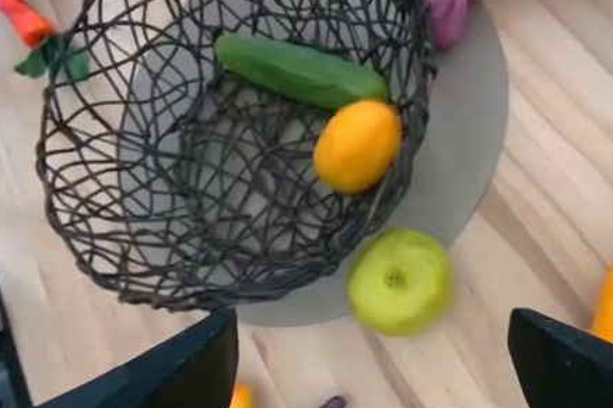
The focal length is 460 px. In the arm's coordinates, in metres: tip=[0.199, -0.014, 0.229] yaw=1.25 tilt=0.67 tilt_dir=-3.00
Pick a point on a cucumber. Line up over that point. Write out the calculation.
Cucumber: pixel (318, 78)
Spot straight below the gripper: (462, 347)
Gap right in the image ≈ -0.098 m
Gap up in the image ≈ 0.212 m
Image right, in the arm's axes = (cos(yaw), sin(yaw)) = (cos(1.25), sin(1.25)) = (0.315, 0.949)
Image up, in the arm's axes = (-sin(yaw), cos(yaw)) = (-0.949, 0.315)
Move = gap right × image right + gap up × image up = -0.098 × (0.315, 0.949) + 0.212 × (-0.949, 0.315) = (-0.232, -0.026) m
Target = tip + move = (0.199, -0.014) + (-0.232, -0.026) = (-0.033, -0.040) m
Length of the move = √((-0.232)² + (-0.026)²) = 0.233 m
Lined up before moving (within 0.02 m)? 0.233 ≥ 0.02, so no
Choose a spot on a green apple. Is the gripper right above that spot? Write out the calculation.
Green apple: pixel (402, 274)
Spot straight below the gripper: (462, 347)
Gap right in the image ≈ -0.031 m
Gap up in the image ≈ 0.046 m
Image right, in the arm's axes = (cos(yaw), sin(yaw)) = (cos(1.25), sin(1.25)) = (0.315, 0.949)
Image up, in the arm's axes = (-sin(yaw), cos(yaw)) = (-0.949, 0.315)
Move = gap right × image right + gap up × image up = -0.031 × (0.315, 0.949) + 0.046 × (-0.949, 0.315) = (-0.053, -0.015) m
Target = tip + move = (0.199, -0.014) + (-0.053, -0.015) = (0.146, -0.029) m
Length of the move = √((-0.053)² + (-0.015)²) = 0.055 m
Lined up (within 0.02 m)? 0.055 ≥ 0.02, so no
